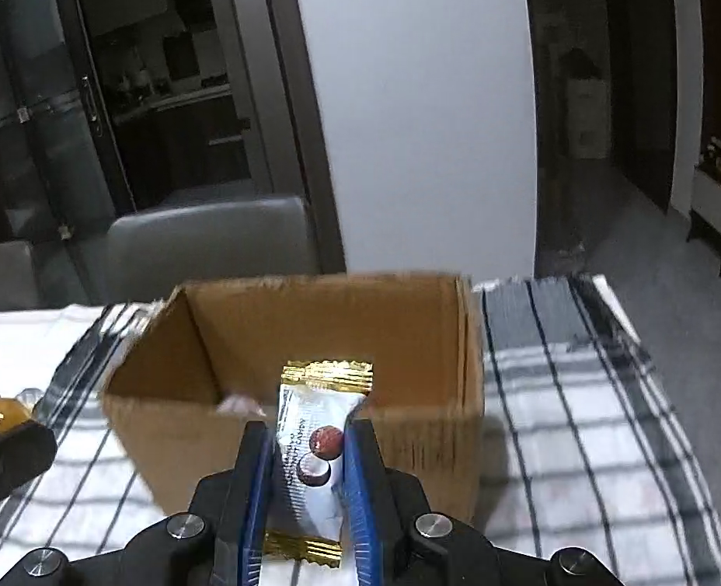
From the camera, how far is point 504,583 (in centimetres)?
6.5

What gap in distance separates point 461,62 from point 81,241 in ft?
4.95

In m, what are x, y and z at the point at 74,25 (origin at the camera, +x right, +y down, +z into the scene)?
(-0.898, -0.887, 1.171)

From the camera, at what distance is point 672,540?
0.27 metres

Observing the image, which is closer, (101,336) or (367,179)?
(101,336)

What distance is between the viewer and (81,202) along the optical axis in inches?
61.47

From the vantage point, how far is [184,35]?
123.05 inches

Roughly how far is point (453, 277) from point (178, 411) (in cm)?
21.0

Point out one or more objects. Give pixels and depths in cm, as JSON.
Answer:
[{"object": "open cardboard box", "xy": [300, 314], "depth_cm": 37.8}, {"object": "white gold-edged candy wrapper", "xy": [316, 455], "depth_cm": 11.4}]

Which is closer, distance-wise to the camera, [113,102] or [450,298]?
[450,298]

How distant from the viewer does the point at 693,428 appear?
1152 mm

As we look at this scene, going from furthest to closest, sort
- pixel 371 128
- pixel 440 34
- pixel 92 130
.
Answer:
pixel 92 130
pixel 371 128
pixel 440 34

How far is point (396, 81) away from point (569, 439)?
3.448 feet

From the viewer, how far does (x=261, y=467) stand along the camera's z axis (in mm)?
98

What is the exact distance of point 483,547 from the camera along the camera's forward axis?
73 mm

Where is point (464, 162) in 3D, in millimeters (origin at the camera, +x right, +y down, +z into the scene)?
(296, -361, 1284)

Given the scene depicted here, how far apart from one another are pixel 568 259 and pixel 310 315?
145.9 cm

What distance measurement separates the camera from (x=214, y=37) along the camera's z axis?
10.315 ft
